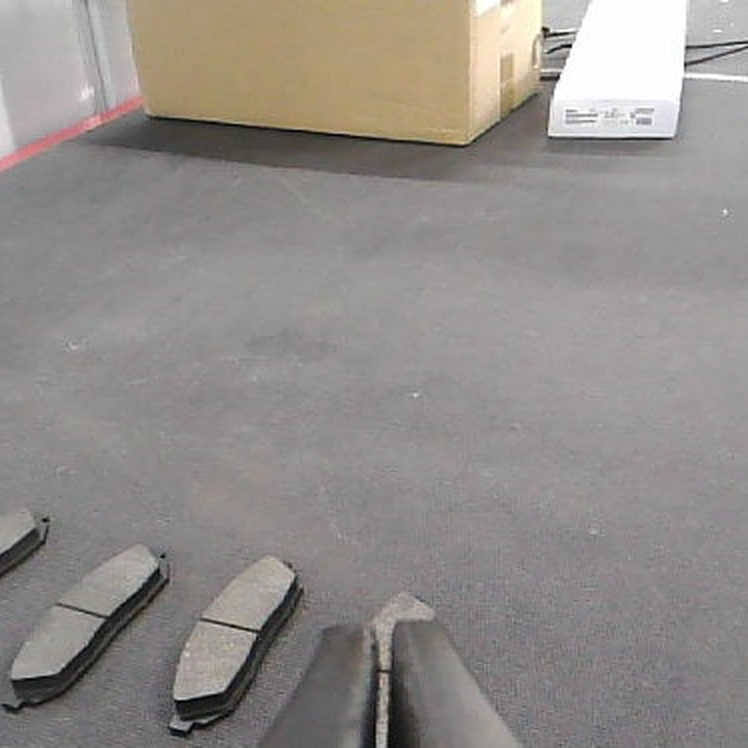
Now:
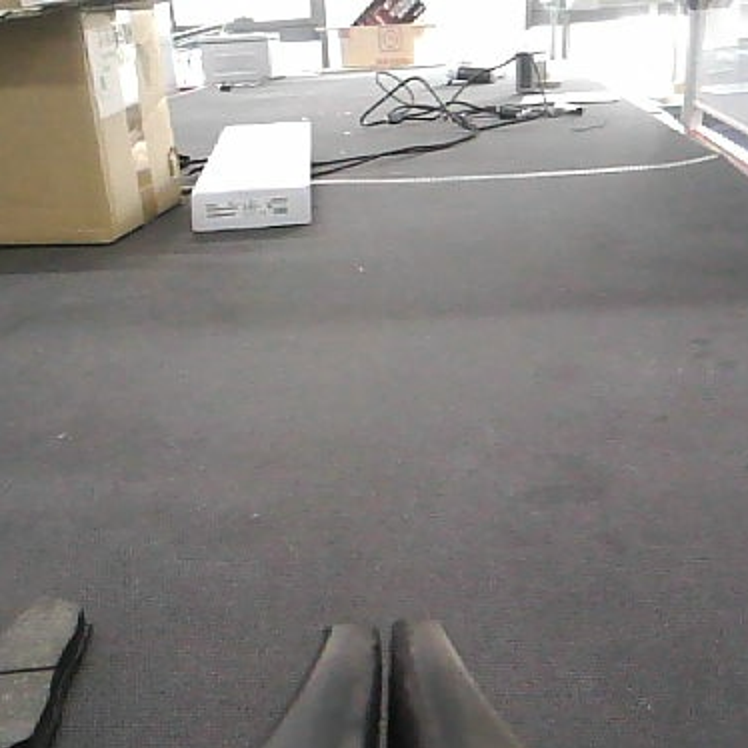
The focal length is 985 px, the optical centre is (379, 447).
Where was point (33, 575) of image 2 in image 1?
[390, 556]
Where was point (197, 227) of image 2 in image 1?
[553, 131]
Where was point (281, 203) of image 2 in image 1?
[645, 113]
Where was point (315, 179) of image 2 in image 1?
[686, 71]
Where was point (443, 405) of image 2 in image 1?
out of view
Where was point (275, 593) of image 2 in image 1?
[609, 631]
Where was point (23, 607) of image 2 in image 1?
[381, 591]
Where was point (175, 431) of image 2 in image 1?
[520, 407]
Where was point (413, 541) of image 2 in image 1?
out of view
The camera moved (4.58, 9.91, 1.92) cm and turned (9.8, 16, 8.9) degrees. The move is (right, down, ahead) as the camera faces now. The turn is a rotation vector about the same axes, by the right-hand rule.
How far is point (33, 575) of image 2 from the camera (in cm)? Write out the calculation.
Match in image 1: (390, 556)
Lens distortion: small
Corrected for the turn = (390, 556) rotated by (-9.8, -16, -8.9) degrees = (136, 758)
Disparity in y = 758 - 575 = 183 px
Pixels from centre = 758 - 447 = 311 px
Depth = (focal length · move down - pixels from centre · move ahead) / disparity = (985 · 9.91 - 311 · 1.92) / 183 = (9761.35 - 597.12) / 183 = 9164.23 / 183 = 50.1 cm
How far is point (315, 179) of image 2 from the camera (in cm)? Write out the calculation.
Match in image 1: (686, 71)
Lens distortion: small
Corrected for the turn = (686, 71) rotated by (-9.8, -16, -8.9) degrees = (351, 246)
Disparity in y = 246 - 179 = 67 px
Pixels from centre = 246 - 447 = -201 px
Depth = (focal length · move down - pixels from centre · move ahead) / disparity = (985 · 9.91 - (-201) · 1.92) / 67 = (9761.35 - (-385.92)) / 67 = 10147.27 / 67 = 151.5 cm
